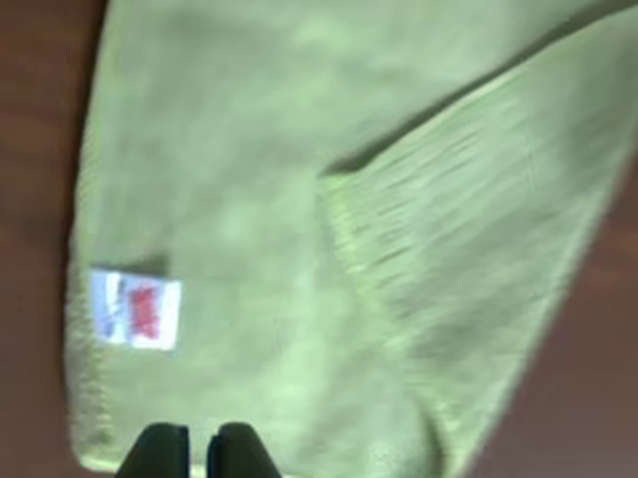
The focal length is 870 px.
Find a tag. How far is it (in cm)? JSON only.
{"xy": [136, 301], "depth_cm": 28.1}
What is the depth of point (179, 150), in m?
0.291
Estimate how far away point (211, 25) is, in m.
0.299
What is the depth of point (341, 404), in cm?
31.5
